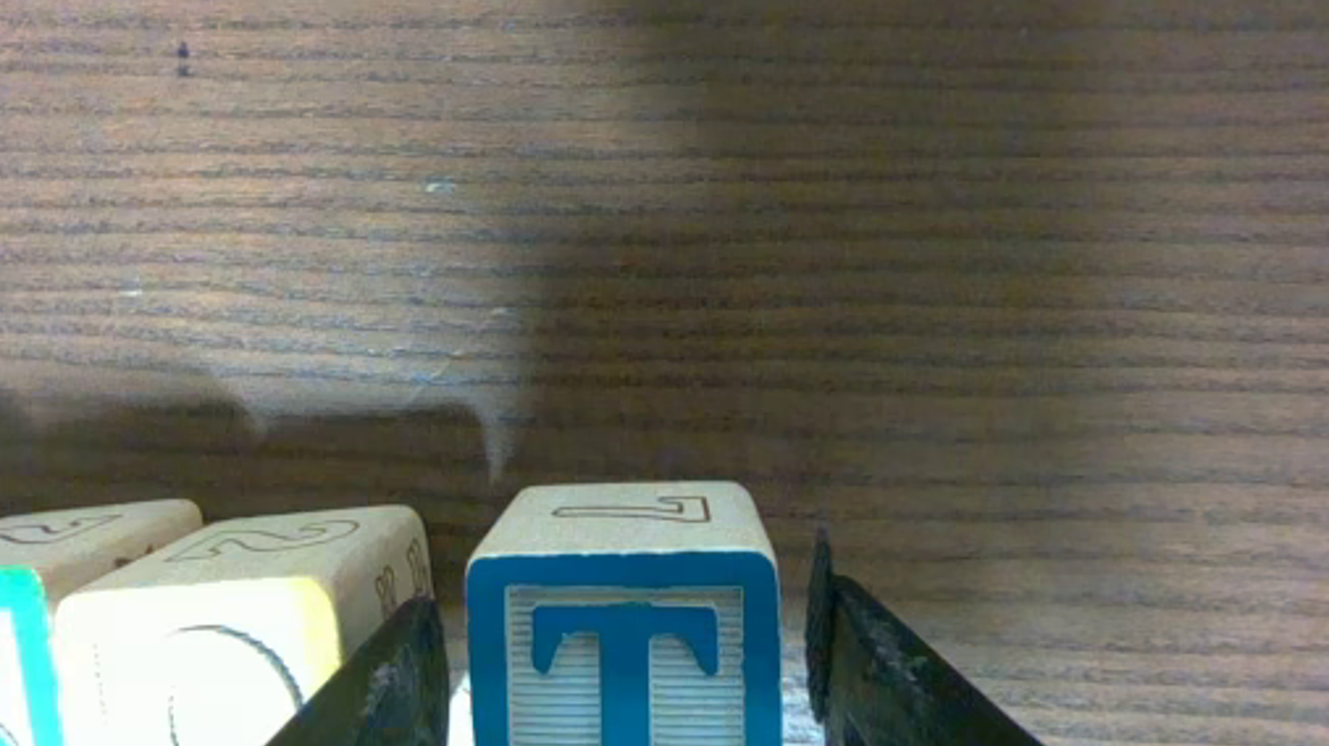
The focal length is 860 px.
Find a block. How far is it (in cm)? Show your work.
Position in the image: (623, 571)
Opposite edges: (471, 658), (778, 658)
Span in pixels = 778 - 471 = 307 px
Real span ~ 2.9 cm
Distance from the camera = focal length * real span / span in pixels = 860 * 2.9 / 307 = 8.1 cm
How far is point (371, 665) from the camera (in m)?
0.077
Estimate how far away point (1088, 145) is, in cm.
10.4
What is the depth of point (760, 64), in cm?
10.6
